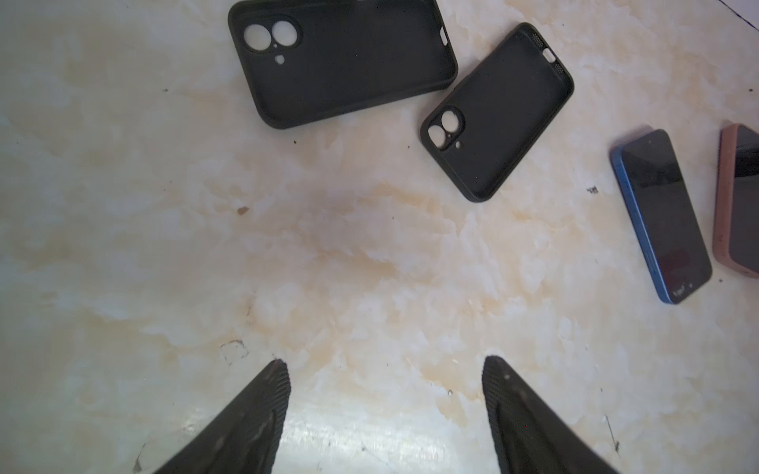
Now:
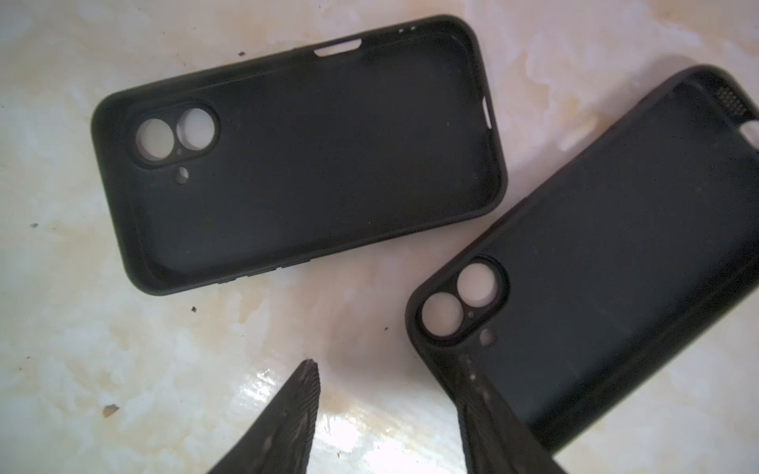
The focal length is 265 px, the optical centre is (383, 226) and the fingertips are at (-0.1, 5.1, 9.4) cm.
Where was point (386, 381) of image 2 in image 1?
[411, 175]
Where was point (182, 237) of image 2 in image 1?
[285, 95]
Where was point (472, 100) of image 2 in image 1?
[434, 32]
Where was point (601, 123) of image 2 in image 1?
[491, 47]
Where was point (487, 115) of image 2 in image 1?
[444, 37]
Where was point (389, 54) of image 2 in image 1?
[391, 4]
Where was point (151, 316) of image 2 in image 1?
[265, 147]
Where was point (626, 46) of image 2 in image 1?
[495, 14]
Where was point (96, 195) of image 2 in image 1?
[217, 71]
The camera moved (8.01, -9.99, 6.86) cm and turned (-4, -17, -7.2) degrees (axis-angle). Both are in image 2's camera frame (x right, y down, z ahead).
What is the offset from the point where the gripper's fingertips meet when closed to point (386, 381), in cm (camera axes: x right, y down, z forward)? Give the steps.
Same point in image 1: (411, 175)
Lens distortion: small
With the camera's turn undone = (411, 175) rotated by (4, 17, 7.2) degrees = (505, 160)
Parallax in y = 160 − 381 = -221 px
Pixels from centre = 160 − 226 = -66 px
Depth = (focal length × move down − pixels from centre × move ahead) ÷ parallax = (265 × (-9.99) − (-66) × 6.86) ÷ (-221) = (-2647.35 − (-452.76)) ÷ (-221) = -2194.59 ÷ (-221) = 9.9 cm
Right of the camera ≈ 0.1 cm
Down from the camera ≈ 5.5 cm
Offset = (right, down, depth) − fingertips = (0.1, 5.5, 9.9) − (-0.1, 5.1, 9.4) = (0.2, 0.4, 0.5) cm
If I closed now, would that point be between the fingertips? yes
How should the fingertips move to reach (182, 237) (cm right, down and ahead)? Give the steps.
Same point in image 1: (285, 95)
Lens distortion: small
With the camera's turn undone = (285, 95) rotated by (4, 17, 7.2) degrees = (383, 73)
Parallax in x = 383 − 182 = 201 px
Pixels from centre = 383 − 383 = 0 px
Depth = (focal length × move right − pixels from centre × move ahead) ÷ parallax = (265 × 8.01 − 0 × 6.86) ÷ 201 = (2122.65 − 0) ÷ 201 = 2122.65 ÷ 201 = 10.6 cm
Right of the camera = (x − centre x) × depth ÷ focal length = (182 − 383) × 10.6 ÷ 265 = -8.0 cm
Down from the camera = (y − centre y) × depth ÷ focal length = (237 − 226) × 10.6 ÷ 265 = 0.4 cm
Offset = (right, down, depth) − fingertips = (-8.0, 0.4, 10.6) − (-0.1, 5.1, 9.4) = (-7.9, -4.7, 1.2) cm
If I closed now, would that point be between the fingertips? no
